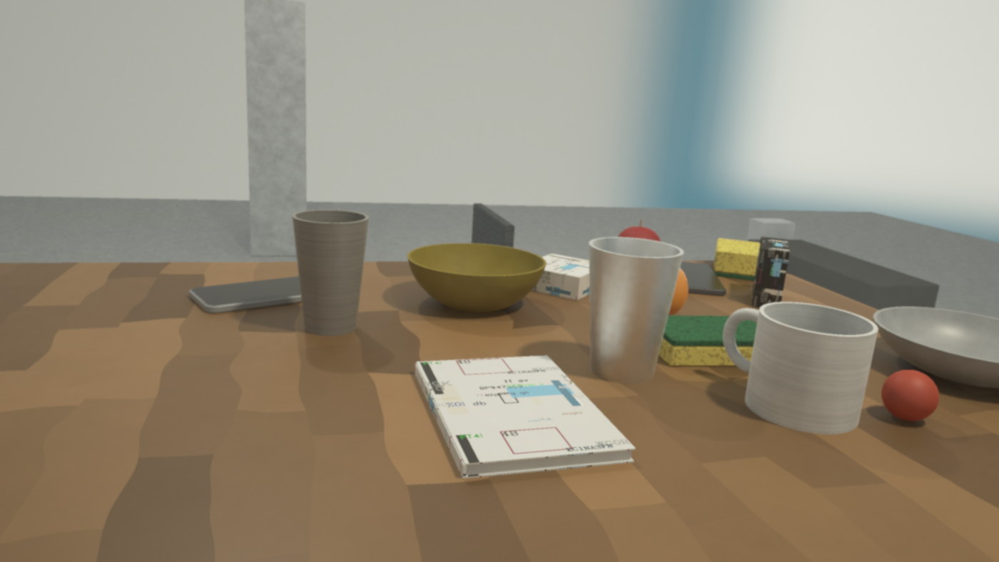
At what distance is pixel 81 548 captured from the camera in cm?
36.3

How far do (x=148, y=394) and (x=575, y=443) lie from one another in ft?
1.029

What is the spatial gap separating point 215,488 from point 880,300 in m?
2.706

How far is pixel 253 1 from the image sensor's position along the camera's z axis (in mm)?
3239

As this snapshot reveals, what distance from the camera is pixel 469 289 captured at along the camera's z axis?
73.4 cm

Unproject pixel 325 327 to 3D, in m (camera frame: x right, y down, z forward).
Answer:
(-0.162, 0.043, 0.676)

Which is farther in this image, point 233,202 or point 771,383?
point 233,202

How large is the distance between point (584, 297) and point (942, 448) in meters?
0.411

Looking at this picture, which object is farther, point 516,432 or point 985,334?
point 985,334

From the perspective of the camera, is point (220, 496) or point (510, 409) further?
point (510, 409)

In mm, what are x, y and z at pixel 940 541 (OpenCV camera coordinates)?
(252, 149, 415)

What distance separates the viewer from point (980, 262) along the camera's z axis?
4.523 metres

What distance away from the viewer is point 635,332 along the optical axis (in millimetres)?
596

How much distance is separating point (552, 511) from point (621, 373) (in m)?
0.210

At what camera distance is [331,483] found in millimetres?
435

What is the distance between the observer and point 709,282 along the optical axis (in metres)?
0.939

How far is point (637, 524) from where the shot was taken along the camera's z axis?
1.355 ft
